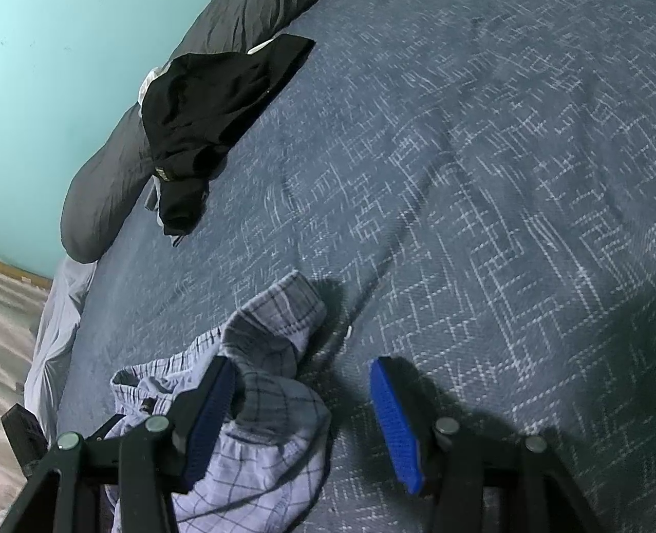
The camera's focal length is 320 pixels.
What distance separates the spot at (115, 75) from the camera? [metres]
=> 0.75 m, roughly.
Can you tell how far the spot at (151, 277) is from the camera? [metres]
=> 0.39 m.
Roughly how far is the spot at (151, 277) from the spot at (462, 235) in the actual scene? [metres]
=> Approximately 0.41 m.
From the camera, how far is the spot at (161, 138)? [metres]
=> About 0.50 m from the camera.
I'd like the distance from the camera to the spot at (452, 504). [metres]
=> Roughly 0.05 m from the viewpoint.
